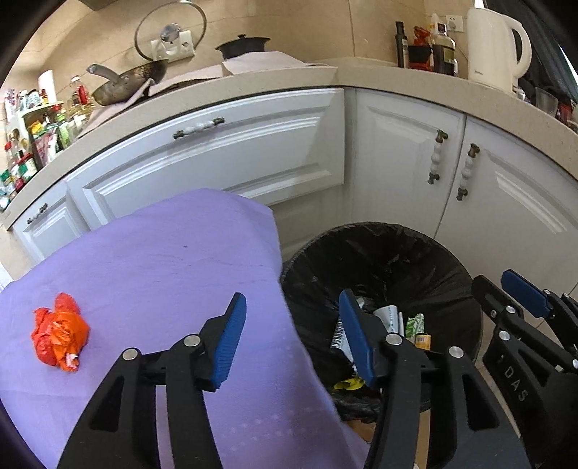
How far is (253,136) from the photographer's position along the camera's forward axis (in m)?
0.480

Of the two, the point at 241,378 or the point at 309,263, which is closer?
the point at 241,378

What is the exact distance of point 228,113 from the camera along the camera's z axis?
0.419m

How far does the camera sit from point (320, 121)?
0.521m

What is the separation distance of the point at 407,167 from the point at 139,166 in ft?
2.049

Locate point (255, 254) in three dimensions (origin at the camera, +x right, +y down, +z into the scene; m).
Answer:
(-0.034, 0.011, 0.200)

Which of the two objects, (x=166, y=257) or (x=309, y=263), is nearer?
(x=166, y=257)

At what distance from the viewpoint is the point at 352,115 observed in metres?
0.539

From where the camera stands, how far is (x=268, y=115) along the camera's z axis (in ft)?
1.514

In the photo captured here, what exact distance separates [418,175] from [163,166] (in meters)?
0.582

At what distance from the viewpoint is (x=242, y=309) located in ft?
0.370

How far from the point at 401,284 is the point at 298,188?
0.408 metres

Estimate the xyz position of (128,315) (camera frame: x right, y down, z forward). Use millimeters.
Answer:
(-150, 66, 154)

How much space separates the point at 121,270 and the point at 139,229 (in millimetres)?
73

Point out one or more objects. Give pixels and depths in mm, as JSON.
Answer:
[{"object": "bin", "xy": [383, 260], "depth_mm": 347}, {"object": "cabinets", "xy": [224, 159], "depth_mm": 485}]

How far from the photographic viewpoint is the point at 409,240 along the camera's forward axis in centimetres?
30.8

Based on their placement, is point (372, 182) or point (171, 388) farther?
point (372, 182)

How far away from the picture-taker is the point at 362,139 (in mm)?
553
